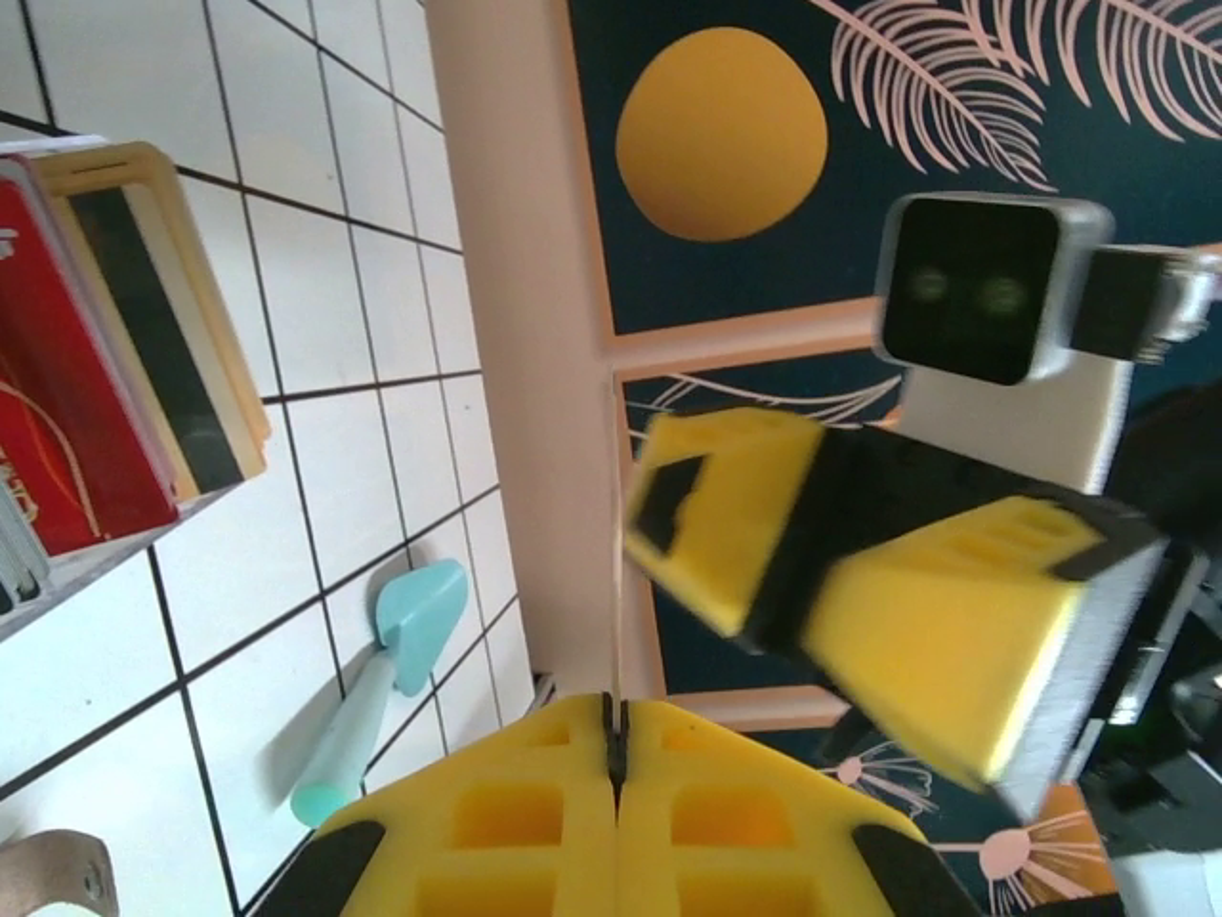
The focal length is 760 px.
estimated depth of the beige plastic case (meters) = 0.19
